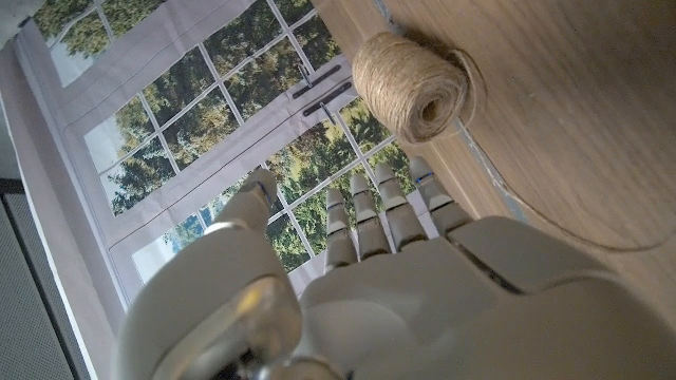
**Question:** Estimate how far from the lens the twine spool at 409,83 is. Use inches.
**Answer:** about 7.4 inches

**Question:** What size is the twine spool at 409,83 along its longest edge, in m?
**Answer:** about 0.115 meters

